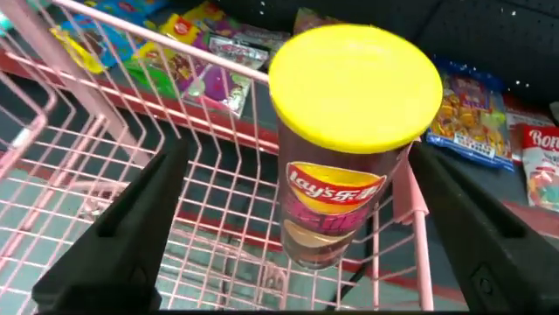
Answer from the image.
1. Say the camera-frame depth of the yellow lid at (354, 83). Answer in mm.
115mm
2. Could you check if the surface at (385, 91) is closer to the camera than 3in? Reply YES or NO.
NO
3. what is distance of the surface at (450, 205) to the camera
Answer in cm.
9.8cm
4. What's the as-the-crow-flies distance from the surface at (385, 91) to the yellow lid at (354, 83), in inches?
0.5in
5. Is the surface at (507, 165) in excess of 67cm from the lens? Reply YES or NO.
NO
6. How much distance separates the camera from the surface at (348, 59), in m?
0.121m
